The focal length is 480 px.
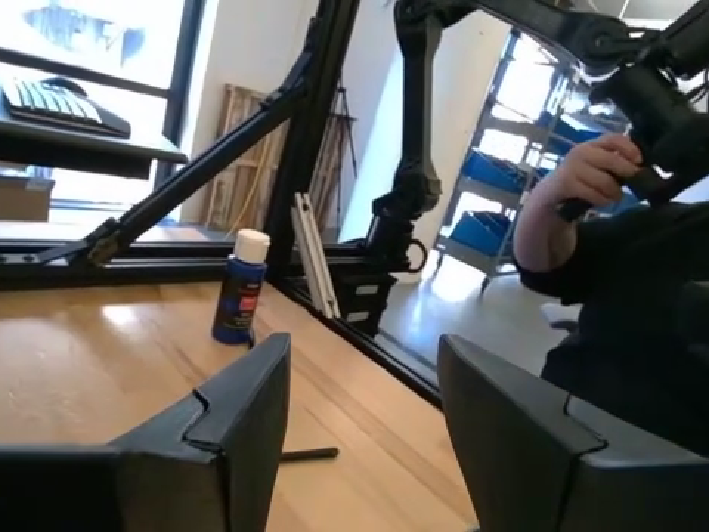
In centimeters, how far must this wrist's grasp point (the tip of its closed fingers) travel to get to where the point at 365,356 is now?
36.8

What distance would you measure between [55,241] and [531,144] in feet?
11.824

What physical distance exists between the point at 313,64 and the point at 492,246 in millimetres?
3453

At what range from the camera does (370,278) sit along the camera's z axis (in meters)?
0.714

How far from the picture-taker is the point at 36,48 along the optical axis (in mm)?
2524

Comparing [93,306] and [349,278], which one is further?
[349,278]

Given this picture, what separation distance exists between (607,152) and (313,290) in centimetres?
31.8

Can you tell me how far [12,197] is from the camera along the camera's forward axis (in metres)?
2.386

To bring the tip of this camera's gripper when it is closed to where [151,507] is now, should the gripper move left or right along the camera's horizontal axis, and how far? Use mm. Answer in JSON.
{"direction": "left", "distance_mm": 19}

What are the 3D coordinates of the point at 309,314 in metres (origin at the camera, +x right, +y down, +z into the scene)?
(-0.051, 0.053, 0.527)

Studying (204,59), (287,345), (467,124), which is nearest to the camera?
(287,345)

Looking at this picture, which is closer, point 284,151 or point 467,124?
point 284,151

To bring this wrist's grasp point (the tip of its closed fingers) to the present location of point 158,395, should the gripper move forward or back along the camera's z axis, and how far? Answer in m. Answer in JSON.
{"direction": "forward", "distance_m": 0.210}

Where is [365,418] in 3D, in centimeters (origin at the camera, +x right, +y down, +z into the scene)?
(0.8, 11.9, 37.1)

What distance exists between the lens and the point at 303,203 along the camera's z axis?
1.849ft

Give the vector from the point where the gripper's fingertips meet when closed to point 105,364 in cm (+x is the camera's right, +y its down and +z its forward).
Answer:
(-18.3, 5.1, 22.3)

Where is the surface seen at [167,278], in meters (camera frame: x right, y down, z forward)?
(-0.197, 0.013, 0.487)

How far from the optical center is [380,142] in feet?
11.347

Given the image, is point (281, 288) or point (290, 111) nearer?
point (290, 111)

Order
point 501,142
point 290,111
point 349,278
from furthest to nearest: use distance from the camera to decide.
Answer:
1. point 501,142
2. point 349,278
3. point 290,111

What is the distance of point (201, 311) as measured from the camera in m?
0.455

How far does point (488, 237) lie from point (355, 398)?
354.4 centimetres

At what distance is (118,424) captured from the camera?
281mm

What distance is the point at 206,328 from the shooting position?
42.7 cm

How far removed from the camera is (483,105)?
3.261 metres

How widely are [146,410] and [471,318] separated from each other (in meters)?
3.096

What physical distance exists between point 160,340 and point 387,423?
7.76 inches
